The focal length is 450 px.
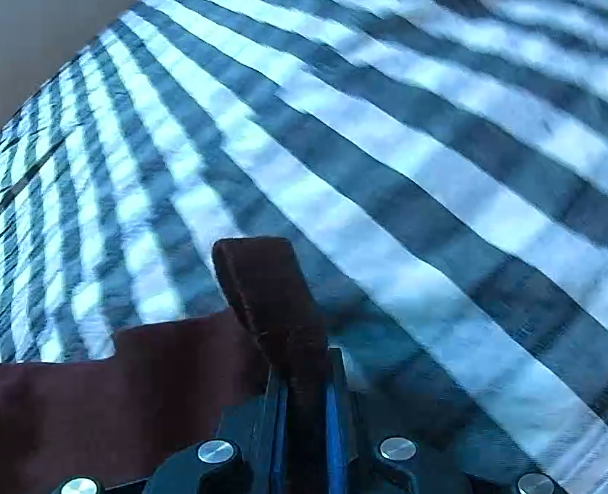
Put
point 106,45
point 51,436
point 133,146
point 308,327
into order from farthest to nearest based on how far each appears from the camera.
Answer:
point 106,45 > point 133,146 > point 51,436 > point 308,327

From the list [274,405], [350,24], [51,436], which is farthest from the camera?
[350,24]

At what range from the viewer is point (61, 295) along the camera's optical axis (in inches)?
10.01

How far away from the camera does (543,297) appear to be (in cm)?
12.4

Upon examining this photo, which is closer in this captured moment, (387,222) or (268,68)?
(387,222)

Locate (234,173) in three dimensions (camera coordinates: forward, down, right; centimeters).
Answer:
(22.7, -3.9, -3.6)

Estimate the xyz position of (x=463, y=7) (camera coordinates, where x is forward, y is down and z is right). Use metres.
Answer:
(0.213, -0.136, 0.090)

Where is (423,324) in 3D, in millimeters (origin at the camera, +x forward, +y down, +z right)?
(139, 25, 39)

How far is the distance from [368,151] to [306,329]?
10.0 centimetres

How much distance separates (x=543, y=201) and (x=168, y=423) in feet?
0.530

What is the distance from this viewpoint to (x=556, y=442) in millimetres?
100

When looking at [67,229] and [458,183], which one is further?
[67,229]

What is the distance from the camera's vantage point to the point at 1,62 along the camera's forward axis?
62.3 centimetres

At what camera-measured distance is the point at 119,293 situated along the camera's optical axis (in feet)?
0.734

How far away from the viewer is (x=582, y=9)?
0.175 m

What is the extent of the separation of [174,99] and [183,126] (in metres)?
0.047

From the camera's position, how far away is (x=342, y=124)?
0.678 ft

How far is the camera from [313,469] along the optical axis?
106 mm

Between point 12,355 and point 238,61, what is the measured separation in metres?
0.262

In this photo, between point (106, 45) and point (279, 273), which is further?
point (106, 45)

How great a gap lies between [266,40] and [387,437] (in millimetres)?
286

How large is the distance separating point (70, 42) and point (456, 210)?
2.647ft

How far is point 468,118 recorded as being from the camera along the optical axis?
17.3 cm
